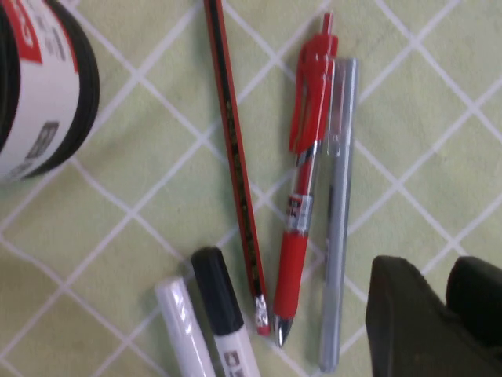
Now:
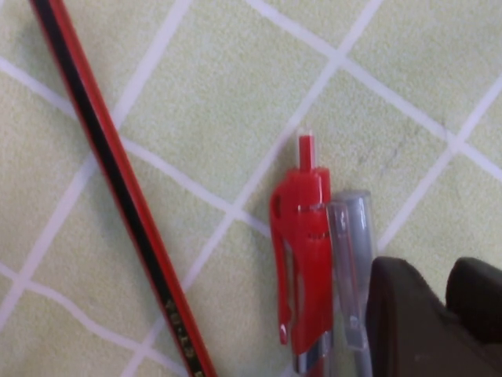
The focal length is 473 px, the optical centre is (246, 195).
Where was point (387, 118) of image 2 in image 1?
[377, 19]
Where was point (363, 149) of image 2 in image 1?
[360, 35]
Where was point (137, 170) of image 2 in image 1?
[223, 20]
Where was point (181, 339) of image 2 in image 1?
[230, 130]
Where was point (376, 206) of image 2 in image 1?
[361, 73]
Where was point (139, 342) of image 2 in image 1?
[200, 132]
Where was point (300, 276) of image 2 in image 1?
[310, 100]
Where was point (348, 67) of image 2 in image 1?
out of view
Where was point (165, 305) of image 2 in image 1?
[225, 106]
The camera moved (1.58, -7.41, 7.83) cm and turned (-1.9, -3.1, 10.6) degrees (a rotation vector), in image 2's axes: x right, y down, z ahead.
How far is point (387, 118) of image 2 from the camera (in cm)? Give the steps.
Match in image 1: (377, 19)
Lens distortion: small
With the camera's turn undone = (377, 19) rotated by (1.9, 3.1, -10.6) degrees = (370, -26)
Disparity in y = -26 - 118 = -144 px
Pixels from centre = -26 - 195 = -221 px
Depth = (focal length * move down - pixels from centre * move ahead) / disparity = (473 * (-7.41) - (-221) * 7.83) / (-144) = (-3504.93 - (-1730.43)) / (-144) = -1774.5 / (-144) = 12.3 cm
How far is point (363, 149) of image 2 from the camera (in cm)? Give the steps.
Match in image 1: (360, 35)
Lens distortion: small
With the camera's turn undone = (360, 35) rotated by (1.9, 3.1, -10.6) degrees = (355, -6)
Disparity in y = -6 - 149 = -155 px
Pixels from centre = -6 - 195 = -201 px
Depth = (focal length * move down - pixels from centre * move ahead) / disparity = (473 * (-7.41) - (-201) * 7.83) / (-155) = (-3504.93 - (-1573.83)) / (-155) = -1931.1 / (-155) = 12.5 cm
